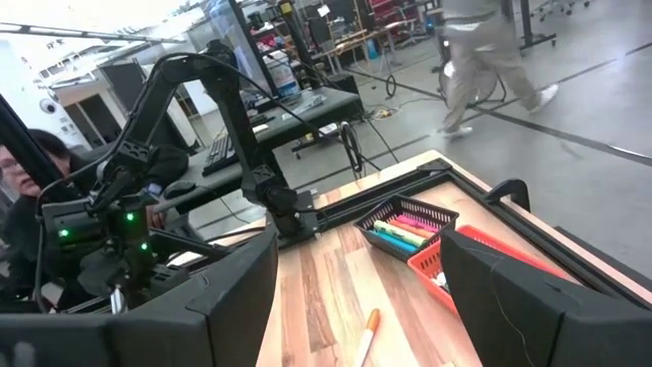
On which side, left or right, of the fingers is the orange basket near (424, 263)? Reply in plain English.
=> To reach the orange basket, the hand has to go right.
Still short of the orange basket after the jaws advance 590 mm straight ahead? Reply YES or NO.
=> NO.
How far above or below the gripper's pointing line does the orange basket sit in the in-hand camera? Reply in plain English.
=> The up/down move of the end effector in its own frame that lines it up with the orange basket is 217 mm down.
